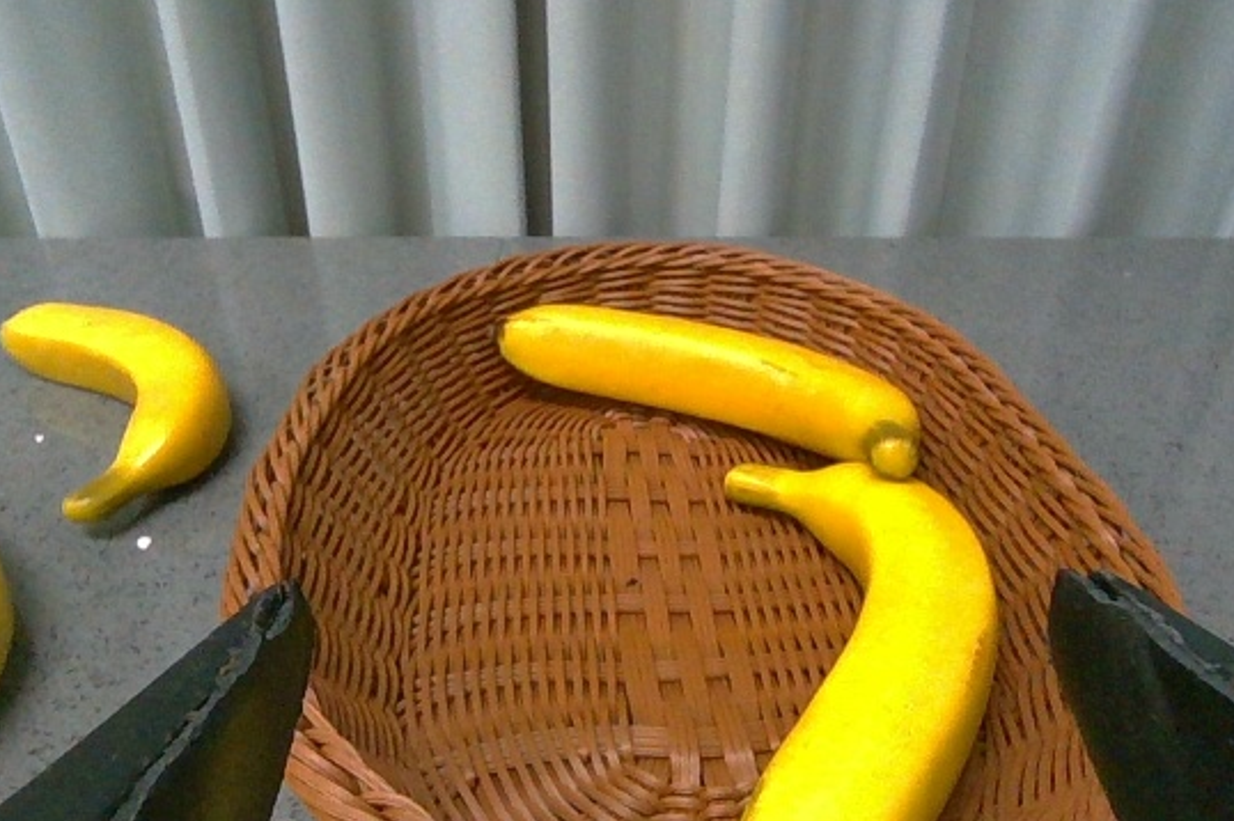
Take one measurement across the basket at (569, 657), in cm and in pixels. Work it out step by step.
Physical size ≈ 24.6 cm
Edge pixels: (225, 588), (1175, 588)
Size in pixels = 1175 - 225 = 950 px
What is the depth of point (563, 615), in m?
0.304
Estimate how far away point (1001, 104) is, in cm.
62.6
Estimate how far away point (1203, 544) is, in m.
0.351
